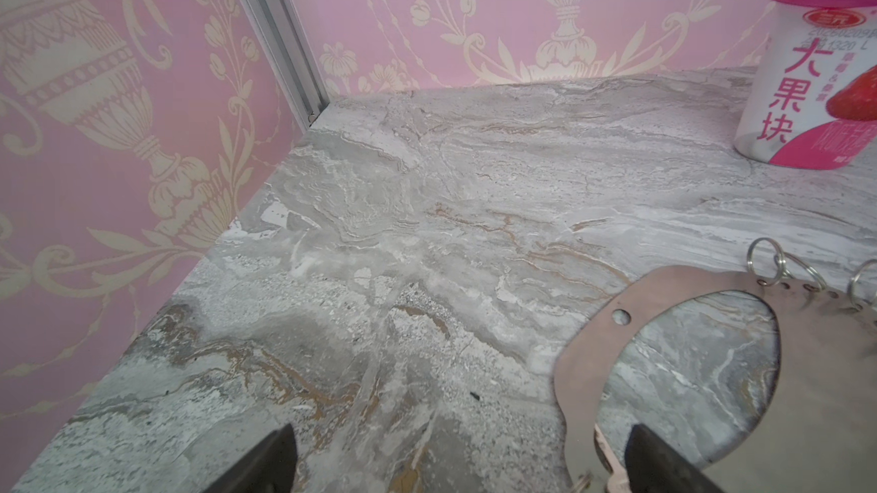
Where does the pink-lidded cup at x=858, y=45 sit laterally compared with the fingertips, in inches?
8.1 in to the right, roughly.
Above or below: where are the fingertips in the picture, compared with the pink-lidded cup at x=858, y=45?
In the picture, the fingertips are below the pink-lidded cup at x=858, y=45.
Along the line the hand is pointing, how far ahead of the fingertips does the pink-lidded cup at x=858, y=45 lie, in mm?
About 133 mm.
